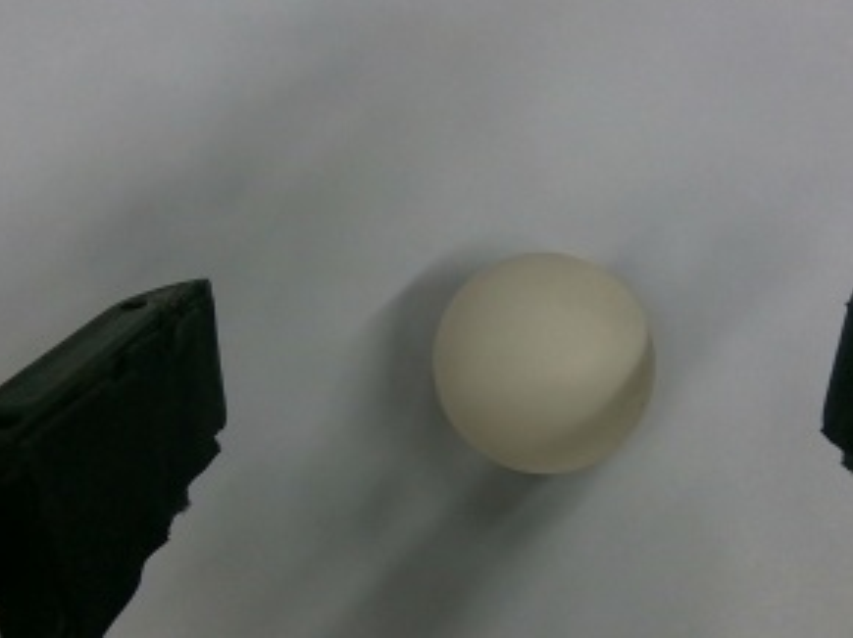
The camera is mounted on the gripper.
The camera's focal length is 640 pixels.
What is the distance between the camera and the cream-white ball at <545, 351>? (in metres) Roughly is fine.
0.10 metres
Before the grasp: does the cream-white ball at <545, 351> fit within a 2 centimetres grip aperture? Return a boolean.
false
